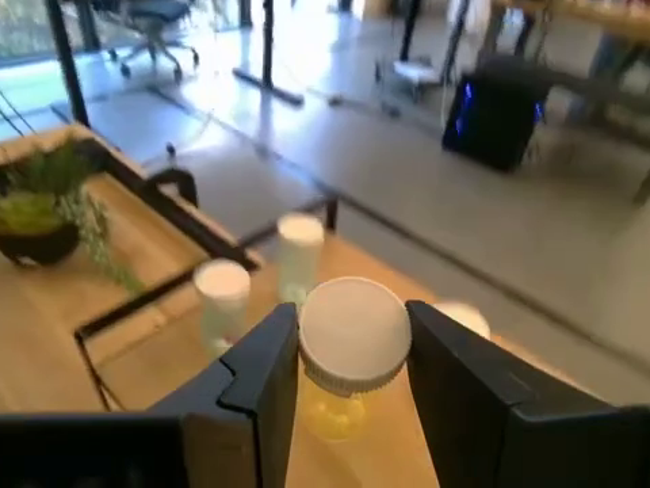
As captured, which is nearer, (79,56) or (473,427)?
(473,427)

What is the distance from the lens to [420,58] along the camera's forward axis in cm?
384.2

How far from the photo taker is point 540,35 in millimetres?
2883

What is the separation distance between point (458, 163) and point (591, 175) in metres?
0.853

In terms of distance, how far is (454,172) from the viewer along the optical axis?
2.680 metres

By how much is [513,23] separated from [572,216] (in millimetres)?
1463

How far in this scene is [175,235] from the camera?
22.29 inches

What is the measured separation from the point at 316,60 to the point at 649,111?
2615mm

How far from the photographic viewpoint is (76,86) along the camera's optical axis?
94.22 inches

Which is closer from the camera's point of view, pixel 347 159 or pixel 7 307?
pixel 7 307

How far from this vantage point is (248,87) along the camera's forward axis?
338.9 cm

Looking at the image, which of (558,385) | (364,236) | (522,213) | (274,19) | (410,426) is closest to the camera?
(558,385)

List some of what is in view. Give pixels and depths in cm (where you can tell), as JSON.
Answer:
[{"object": "pale yellow medicine bottle", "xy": [340, 405]}, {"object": "white cap", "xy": [350, 326], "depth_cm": 9.6}]

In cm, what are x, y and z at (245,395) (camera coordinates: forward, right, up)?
(6.2, -1.1, -2.2)

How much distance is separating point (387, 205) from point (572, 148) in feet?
5.338

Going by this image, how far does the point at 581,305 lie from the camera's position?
1.866 metres

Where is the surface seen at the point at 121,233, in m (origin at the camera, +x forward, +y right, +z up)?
(0.556, -0.262, 0.013)

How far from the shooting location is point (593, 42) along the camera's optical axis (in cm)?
294.0
